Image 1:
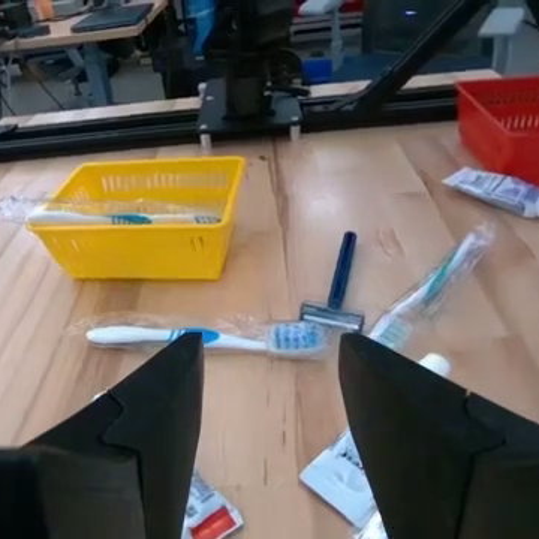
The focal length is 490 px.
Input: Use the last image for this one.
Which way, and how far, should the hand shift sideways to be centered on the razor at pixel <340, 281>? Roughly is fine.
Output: 7 centimetres right
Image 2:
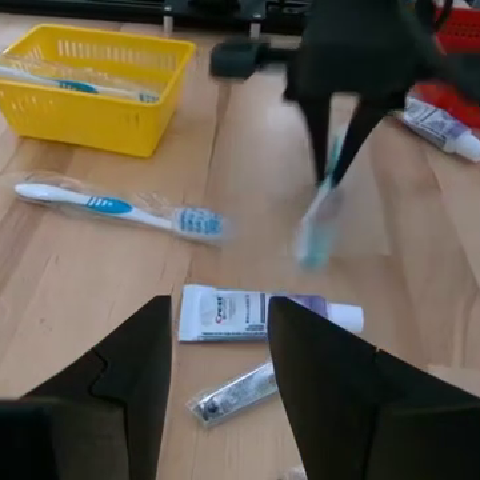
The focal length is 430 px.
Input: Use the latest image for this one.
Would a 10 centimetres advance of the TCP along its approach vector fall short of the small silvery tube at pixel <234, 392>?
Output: no
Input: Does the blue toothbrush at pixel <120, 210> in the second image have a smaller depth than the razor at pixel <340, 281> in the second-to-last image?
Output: yes
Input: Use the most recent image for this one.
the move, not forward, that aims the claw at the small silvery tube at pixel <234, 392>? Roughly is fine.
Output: 1 centimetre right, 9 centimetres down
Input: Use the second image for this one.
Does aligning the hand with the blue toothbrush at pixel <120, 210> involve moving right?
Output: no
